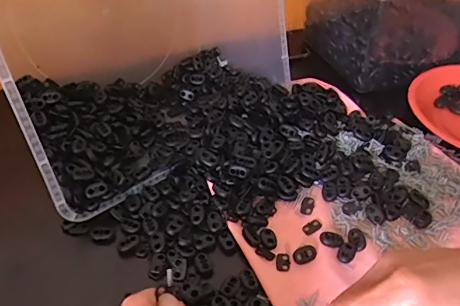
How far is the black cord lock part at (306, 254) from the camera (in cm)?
39.4
